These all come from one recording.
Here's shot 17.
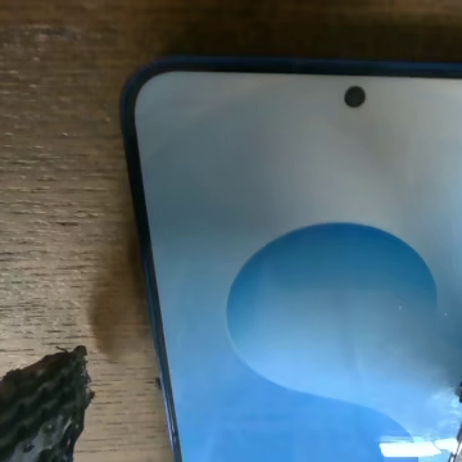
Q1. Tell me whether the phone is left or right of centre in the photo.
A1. right

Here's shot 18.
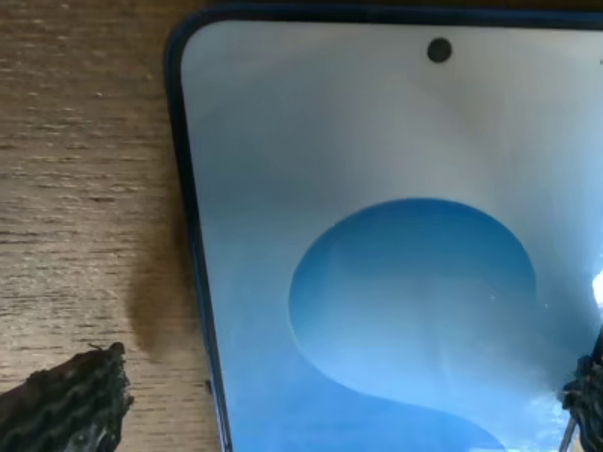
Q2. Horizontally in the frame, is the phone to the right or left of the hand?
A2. right

